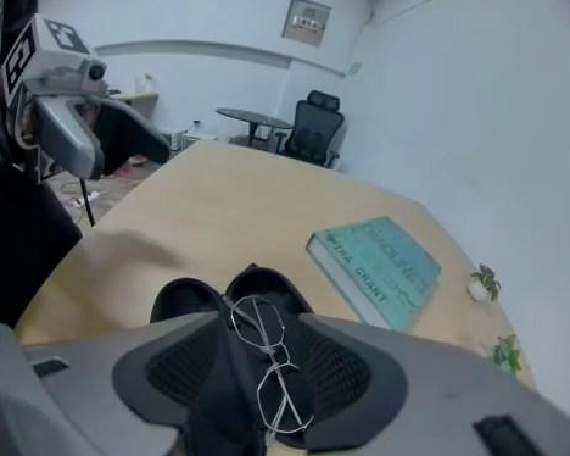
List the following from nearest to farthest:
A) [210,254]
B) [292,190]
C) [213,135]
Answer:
[210,254] < [292,190] < [213,135]

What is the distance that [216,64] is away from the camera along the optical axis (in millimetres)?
1690

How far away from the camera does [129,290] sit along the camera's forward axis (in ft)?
0.486

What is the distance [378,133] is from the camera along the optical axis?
128.1cm

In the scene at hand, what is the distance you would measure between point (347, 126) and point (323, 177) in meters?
1.619

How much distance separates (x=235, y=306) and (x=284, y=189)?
32.0 centimetres

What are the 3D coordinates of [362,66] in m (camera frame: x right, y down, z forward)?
(0.896, -1.715, 1.533)

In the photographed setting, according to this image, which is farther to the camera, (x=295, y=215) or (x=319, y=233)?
(x=295, y=215)

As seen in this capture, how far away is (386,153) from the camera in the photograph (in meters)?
1.169

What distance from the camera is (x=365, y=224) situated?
1.143 feet

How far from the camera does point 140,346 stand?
0.164 feet

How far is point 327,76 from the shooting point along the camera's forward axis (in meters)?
1.788

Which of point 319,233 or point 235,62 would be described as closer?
point 319,233

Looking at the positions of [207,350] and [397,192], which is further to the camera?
[397,192]

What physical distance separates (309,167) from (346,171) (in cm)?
123.4

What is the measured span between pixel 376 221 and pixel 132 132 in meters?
0.438

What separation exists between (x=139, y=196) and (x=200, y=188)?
0.118 m

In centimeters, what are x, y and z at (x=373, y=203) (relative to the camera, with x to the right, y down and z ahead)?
(28.2, -7.7, 56.1)

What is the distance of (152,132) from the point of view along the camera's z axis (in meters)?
0.149

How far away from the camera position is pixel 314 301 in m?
0.226

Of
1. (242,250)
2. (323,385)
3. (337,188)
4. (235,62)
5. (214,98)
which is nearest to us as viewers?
(323,385)

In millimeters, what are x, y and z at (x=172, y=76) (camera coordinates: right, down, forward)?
(-1448, -2063, 1716)

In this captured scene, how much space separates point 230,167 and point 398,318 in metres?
0.458
